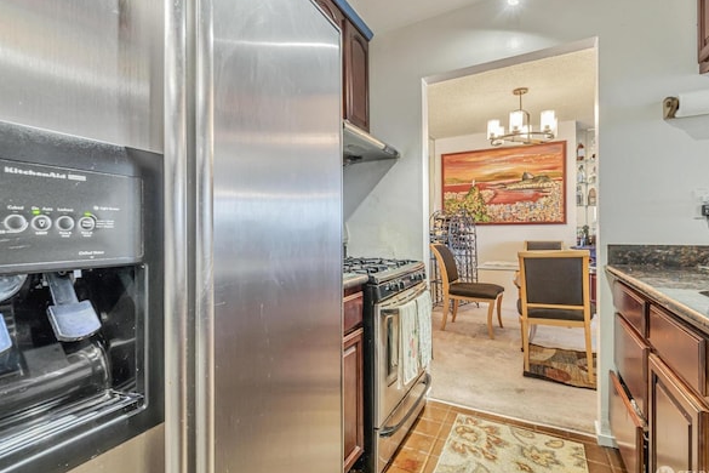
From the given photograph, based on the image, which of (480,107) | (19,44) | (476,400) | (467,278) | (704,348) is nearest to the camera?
(19,44)

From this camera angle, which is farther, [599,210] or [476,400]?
[476,400]

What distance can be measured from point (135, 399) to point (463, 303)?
4.85 m

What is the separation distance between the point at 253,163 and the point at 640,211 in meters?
2.01

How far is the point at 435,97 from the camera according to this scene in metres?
3.78

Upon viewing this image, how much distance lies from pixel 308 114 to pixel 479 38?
5.64 feet

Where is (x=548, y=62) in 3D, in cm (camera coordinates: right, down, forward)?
(173, -156, 299)

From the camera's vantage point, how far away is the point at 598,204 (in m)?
1.86

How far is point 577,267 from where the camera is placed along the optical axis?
8.64 ft

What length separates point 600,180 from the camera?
184 centimetres

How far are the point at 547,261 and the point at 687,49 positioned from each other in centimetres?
154

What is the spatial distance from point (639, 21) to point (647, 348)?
165cm

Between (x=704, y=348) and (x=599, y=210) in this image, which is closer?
(x=704, y=348)

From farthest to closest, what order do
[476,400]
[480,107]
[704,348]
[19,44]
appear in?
1. [480,107]
2. [476,400]
3. [704,348]
4. [19,44]

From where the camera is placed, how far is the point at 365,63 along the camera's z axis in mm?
2436

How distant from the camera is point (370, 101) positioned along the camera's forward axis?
248 cm

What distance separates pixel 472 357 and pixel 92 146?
3.12 m

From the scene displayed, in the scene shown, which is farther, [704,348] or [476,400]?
[476,400]

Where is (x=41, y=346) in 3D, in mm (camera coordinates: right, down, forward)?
(-506, 177, 538)

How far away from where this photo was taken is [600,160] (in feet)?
6.01

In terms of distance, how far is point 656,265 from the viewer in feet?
5.74

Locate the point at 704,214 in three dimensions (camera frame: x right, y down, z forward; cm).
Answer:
(170, -11, 166)

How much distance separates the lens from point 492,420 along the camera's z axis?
6.76 ft
